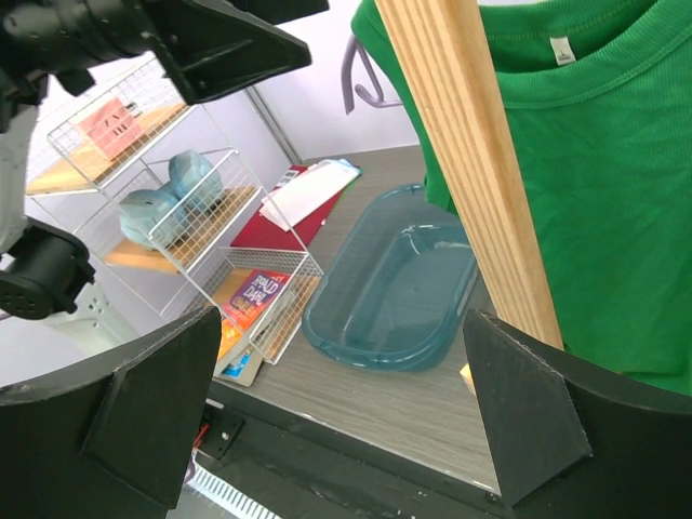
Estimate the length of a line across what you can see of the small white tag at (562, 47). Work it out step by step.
True size: about 1.6 cm
Edges: (559, 37), (567, 63)
Apparent size = sqrt((567 - 559)^2 + (63 - 37)^2) = 27 px
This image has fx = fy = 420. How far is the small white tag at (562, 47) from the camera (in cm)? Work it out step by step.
Depth = focal length * true size / apparent size = 420 * 1.6 / 27 = 24.9 cm
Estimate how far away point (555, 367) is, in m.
0.086
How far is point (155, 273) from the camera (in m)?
0.920
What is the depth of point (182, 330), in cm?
11.2
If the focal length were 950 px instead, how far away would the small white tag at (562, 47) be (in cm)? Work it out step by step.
Depth = focal length * true size / apparent size = 950 * 1.6 / 27 = 56.3 cm
